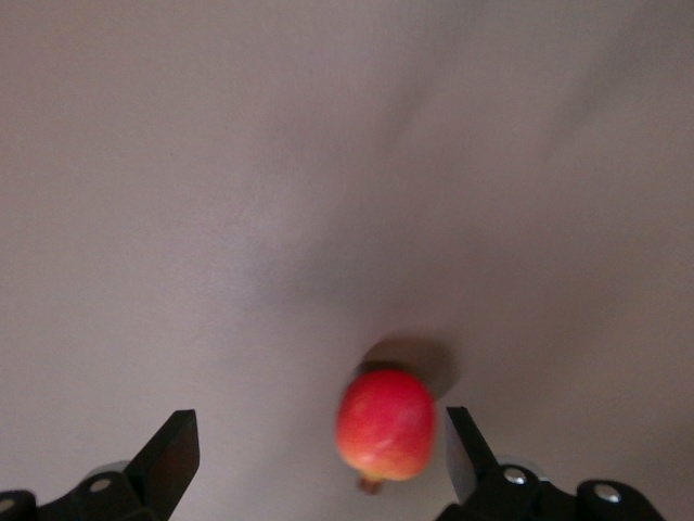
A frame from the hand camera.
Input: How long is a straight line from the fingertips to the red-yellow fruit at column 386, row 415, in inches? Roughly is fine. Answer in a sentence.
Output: The straight-line distance between the gripper tips and the red-yellow fruit at column 386, row 415 is 5 in.
